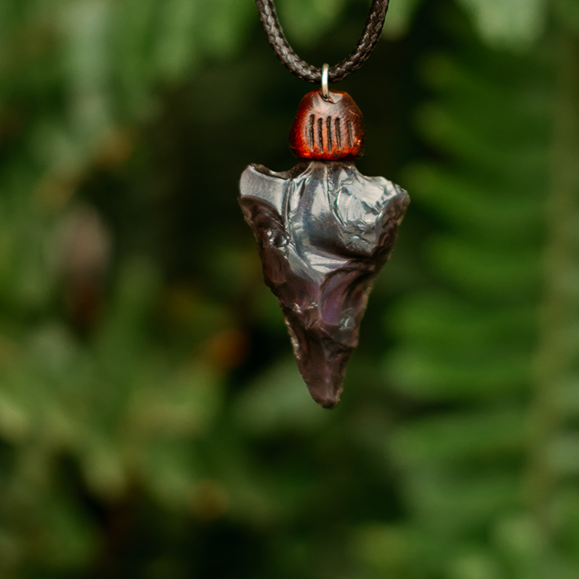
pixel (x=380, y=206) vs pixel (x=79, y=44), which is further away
Pixel (x=79, y=44).
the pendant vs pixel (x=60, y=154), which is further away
Pixel (x=60, y=154).
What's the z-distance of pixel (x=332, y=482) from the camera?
37.2 cm.
